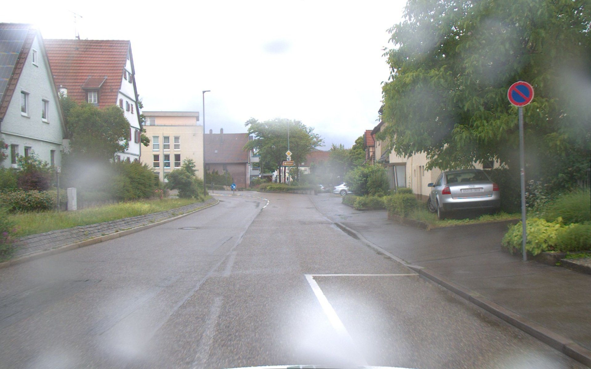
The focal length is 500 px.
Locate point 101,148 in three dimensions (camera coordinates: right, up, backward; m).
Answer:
(-11.19, 1.75, -27.92)

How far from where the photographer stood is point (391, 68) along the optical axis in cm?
1734

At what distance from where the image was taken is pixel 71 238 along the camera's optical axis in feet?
38.4

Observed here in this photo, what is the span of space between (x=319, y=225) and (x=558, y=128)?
8.31 m

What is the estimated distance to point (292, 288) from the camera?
7402 millimetres

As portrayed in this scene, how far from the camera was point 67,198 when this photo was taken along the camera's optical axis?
2224cm

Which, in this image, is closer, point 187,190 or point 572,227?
point 572,227

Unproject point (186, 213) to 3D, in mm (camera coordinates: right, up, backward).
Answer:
(-5565, -1478, -24318)

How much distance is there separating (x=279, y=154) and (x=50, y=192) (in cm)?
4713

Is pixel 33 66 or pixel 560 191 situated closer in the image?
pixel 560 191

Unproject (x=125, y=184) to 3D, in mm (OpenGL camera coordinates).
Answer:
(-10473, -186, -29713)

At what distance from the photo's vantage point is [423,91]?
16.4m

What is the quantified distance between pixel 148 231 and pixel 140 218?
148 cm

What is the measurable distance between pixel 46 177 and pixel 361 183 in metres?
16.5

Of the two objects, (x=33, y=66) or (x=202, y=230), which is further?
(x=33, y=66)

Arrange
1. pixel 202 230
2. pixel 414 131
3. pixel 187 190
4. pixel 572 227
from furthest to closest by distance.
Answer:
pixel 187 190 > pixel 414 131 > pixel 202 230 > pixel 572 227

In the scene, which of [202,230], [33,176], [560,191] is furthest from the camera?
[33,176]

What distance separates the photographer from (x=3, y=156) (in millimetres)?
20875

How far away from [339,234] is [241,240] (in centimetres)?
326

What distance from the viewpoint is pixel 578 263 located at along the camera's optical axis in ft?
25.3

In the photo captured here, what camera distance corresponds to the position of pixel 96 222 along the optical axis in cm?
1372

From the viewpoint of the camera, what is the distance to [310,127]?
61357 mm

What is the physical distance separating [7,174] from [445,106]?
17.5 metres
